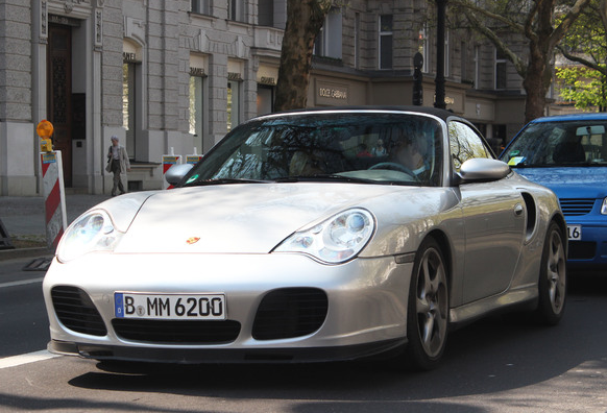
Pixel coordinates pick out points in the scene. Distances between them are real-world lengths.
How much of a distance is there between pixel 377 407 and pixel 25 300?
16.9 ft

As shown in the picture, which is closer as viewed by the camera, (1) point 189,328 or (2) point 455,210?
(1) point 189,328

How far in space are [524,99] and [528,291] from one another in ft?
182

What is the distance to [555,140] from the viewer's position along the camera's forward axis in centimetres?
1093

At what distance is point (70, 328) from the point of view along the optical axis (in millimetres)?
5468

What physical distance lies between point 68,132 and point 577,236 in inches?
880

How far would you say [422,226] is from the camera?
567 cm

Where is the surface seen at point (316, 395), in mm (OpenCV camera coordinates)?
(60, 867, 5234)

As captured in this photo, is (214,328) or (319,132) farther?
(319,132)

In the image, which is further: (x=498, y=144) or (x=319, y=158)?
(x=498, y=144)

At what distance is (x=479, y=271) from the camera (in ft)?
21.2

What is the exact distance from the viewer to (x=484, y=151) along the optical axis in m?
7.49

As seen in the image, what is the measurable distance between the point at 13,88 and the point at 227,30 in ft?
38.5

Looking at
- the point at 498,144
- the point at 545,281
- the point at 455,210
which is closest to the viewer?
the point at 455,210

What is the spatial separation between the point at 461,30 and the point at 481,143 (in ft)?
165

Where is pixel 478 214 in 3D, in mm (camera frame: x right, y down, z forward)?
(987, 44, 6465)

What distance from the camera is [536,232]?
7393 millimetres

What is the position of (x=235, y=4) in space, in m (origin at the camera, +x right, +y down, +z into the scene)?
(-2.29, -6.77, 38.40)

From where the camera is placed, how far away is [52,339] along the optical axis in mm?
5604

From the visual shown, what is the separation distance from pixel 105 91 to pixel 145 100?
2417 mm

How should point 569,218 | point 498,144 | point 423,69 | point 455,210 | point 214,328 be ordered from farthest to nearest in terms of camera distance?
point 423,69 > point 498,144 > point 569,218 > point 455,210 > point 214,328

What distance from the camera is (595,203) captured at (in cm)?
961

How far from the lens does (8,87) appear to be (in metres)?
26.8
